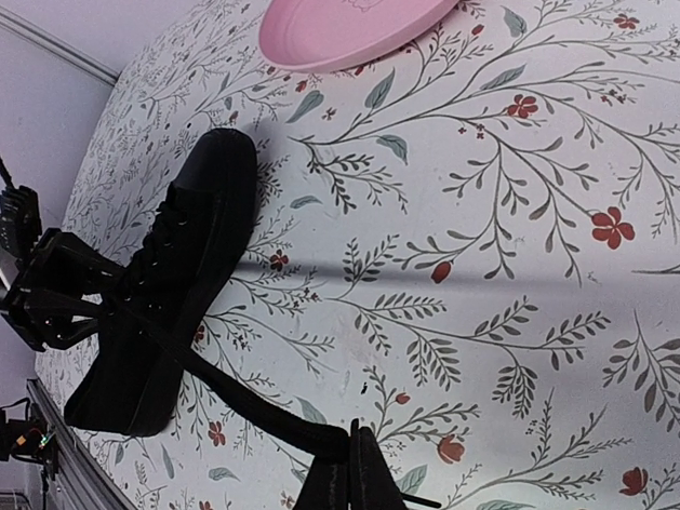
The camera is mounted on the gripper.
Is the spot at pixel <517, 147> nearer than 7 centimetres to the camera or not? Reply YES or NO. NO
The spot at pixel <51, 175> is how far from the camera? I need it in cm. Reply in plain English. Approximately 63.5 centimetres.
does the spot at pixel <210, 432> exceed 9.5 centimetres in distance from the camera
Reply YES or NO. YES
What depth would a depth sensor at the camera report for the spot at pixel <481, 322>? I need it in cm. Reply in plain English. Around 14.7 centimetres.
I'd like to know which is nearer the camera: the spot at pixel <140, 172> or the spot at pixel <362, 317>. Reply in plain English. The spot at pixel <362, 317> is nearer the lens.
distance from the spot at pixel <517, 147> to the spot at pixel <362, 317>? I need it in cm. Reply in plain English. It comes to 11.2 centimetres.
